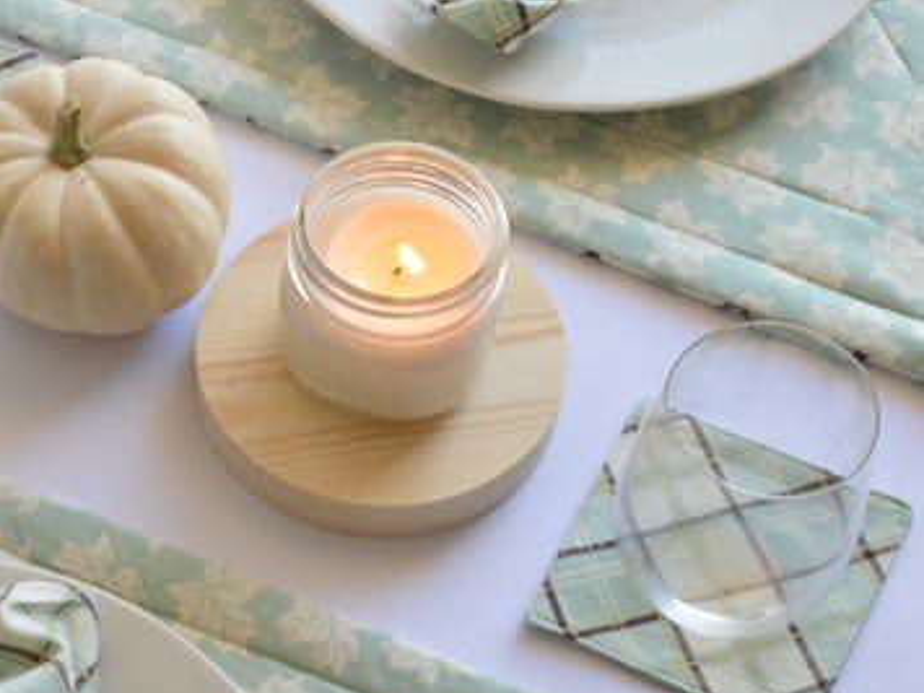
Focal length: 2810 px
**Question:** Tell me how far into the scene the round wooden trivet sits, measured from the camera.
**Answer:** 977 mm

**Question:** I'm about to grab the round wooden trivet. How wide is it?
**Answer:** 123 mm

**Question:** Hey, how wide's the stemless wine glass at column 748, row 478?
**Answer:** 80 mm

**Question:** Does a 200 mm opening suffice to grasp the lit candle across its width? True or false?
**Answer:** true

